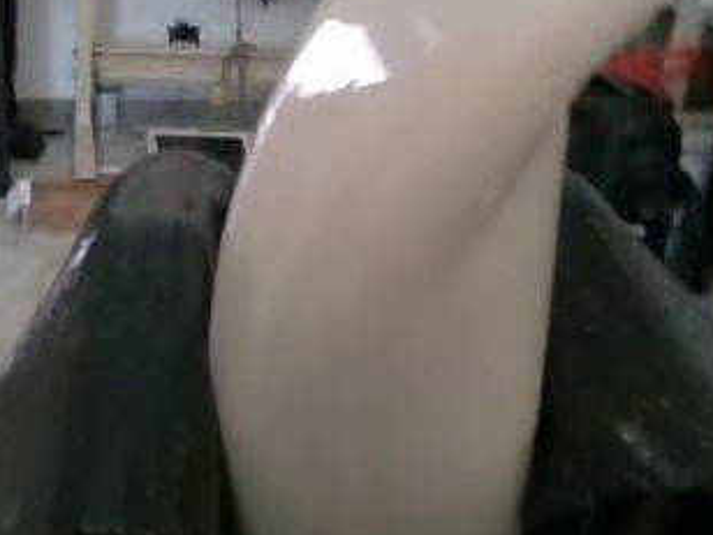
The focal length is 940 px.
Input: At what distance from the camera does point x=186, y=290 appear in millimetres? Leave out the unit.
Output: 67
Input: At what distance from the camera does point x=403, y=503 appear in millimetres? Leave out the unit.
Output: 60
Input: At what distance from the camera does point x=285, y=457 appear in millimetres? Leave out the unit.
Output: 60
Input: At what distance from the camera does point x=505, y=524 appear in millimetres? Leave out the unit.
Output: 63
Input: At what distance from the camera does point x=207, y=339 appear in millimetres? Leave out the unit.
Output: 65
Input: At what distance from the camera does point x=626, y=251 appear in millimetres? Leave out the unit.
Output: 77
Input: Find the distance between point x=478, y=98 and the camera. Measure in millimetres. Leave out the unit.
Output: 65
